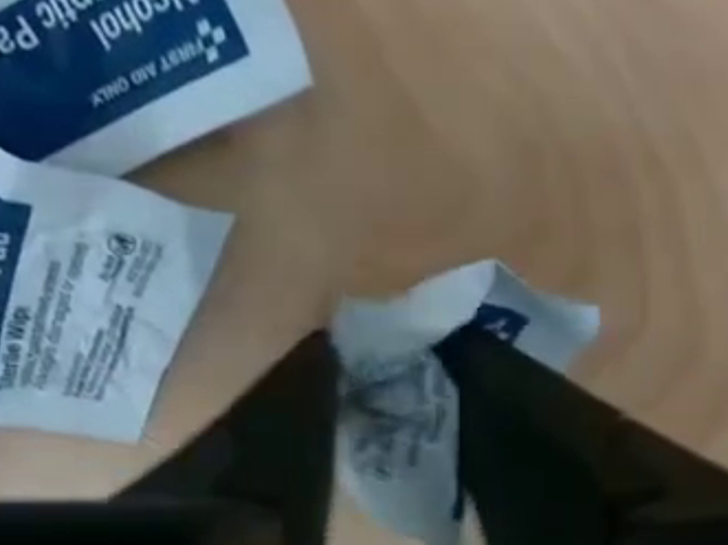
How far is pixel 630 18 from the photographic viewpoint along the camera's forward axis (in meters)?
0.087

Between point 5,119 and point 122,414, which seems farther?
point 122,414

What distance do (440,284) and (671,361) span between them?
0.040 m

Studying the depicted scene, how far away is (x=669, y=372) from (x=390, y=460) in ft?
0.148

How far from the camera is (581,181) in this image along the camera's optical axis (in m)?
0.097

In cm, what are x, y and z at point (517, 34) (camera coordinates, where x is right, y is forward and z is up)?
(1.9, 8.8, 3.0)

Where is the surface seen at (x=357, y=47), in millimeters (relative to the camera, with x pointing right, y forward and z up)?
(-1, 88, 28)

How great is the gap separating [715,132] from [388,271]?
4.7cm

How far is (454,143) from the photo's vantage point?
0.094 m

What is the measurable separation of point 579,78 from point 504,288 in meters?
0.029

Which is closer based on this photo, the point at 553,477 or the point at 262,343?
the point at 553,477

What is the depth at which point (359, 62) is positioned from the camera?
0.088 metres

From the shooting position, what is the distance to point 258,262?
101 millimetres

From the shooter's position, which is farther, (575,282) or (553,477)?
(575,282)

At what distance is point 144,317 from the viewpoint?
0.098m

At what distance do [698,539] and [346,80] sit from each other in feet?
0.208

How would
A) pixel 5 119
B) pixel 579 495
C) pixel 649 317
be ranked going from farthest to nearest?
1. pixel 649 317
2. pixel 5 119
3. pixel 579 495

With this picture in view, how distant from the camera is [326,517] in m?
0.084

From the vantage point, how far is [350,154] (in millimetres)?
94

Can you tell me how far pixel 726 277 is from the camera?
0.341 ft

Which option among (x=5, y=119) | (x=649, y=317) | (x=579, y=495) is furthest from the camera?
(x=649, y=317)

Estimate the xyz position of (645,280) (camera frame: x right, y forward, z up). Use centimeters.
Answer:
(4.0, 10.4, -0.1)

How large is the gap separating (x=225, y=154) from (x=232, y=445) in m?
0.041
